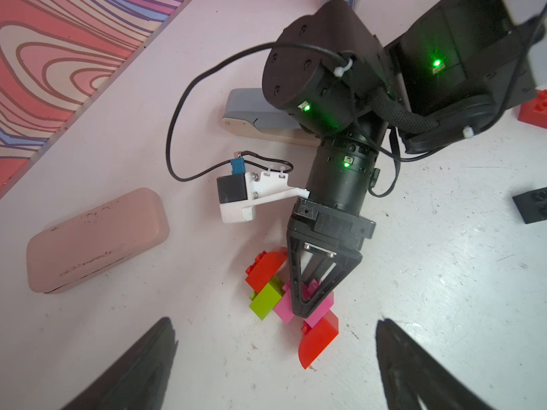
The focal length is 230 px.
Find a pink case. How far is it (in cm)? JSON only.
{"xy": [92, 242], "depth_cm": 26.7}
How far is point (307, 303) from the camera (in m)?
0.210
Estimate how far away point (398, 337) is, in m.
0.080
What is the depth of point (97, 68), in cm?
37.8
